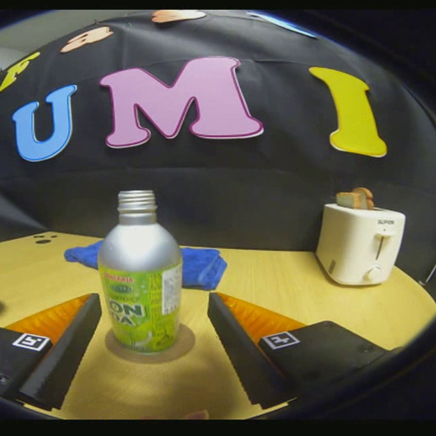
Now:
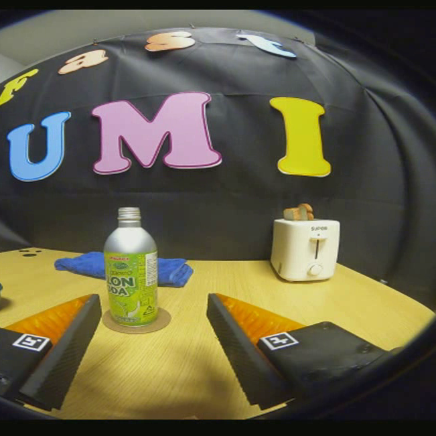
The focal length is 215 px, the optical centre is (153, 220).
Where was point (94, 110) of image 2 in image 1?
[103, 80]
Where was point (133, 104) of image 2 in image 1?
[148, 71]
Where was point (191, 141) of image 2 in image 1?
[223, 107]
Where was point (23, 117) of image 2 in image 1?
[28, 96]
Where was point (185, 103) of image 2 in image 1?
[211, 67]
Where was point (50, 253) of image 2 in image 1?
[66, 239]
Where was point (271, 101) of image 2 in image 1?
[311, 70]
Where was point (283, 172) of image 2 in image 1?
[336, 148]
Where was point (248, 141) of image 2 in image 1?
[291, 108]
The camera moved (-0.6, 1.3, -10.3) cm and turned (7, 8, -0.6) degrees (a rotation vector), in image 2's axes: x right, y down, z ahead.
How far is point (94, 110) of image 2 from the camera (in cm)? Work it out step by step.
Match in image 1: (103, 80)
Lens distortion: too large to triangulate
Estimated depth ≈ 59.5 cm
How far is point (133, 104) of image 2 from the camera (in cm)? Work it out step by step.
Match in image 1: (148, 71)
Lens distortion: too large to triangulate
Estimated depth ≈ 56.8 cm
